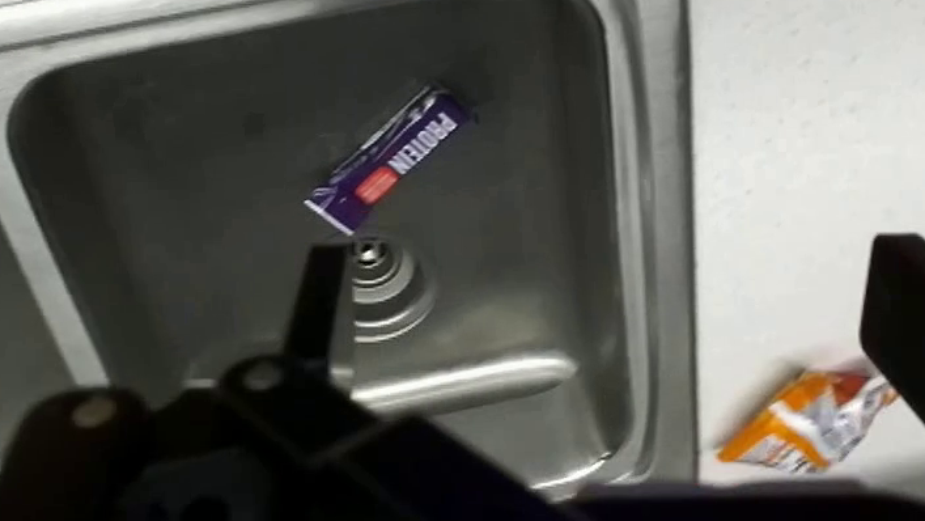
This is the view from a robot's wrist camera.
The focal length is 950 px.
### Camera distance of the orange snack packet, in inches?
28.6 inches

